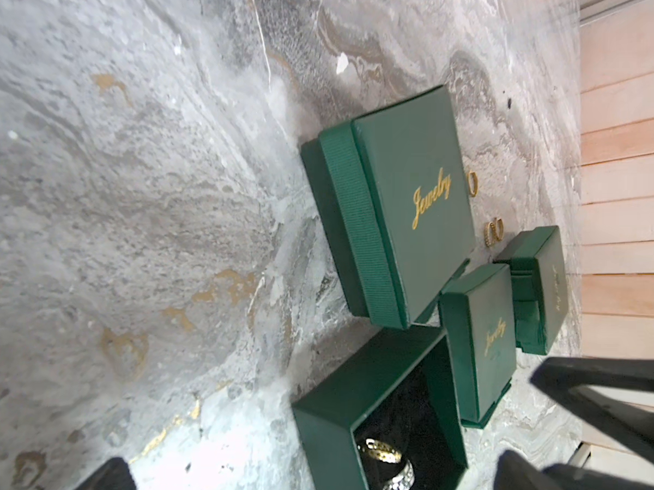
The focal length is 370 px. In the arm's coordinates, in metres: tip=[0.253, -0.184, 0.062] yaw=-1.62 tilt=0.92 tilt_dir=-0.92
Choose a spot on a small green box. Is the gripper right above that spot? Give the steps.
Small green box: at (477, 315)
Where the gripper would land: (217, 424)
Error right in the picture ≈ 0.177 m
Error up in the picture ≈ 0.029 m
Picture right, in the arm's axes = (cos(yaw), sin(yaw)) = (cos(-1.62), sin(-1.62)) = (-0.049, -0.999)
Picture up, in the arm's axes = (-sin(yaw), cos(yaw)) = (0.999, -0.049)
Move = error right · picture right + error up · picture up = 0.177 · (-0.049, -0.999) + 0.029 · (0.999, -0.049) = (0.020, -0.178) m
Target = tip + move = (0.253, -0.184) + (0.020, -0.178) = (0.273, -0.362) m
Distance to move = √(0.020² + (-0.178)²) = 0.179 m
Lined up (within 0.02 m)? 0.179 ≥ 0.02, so no
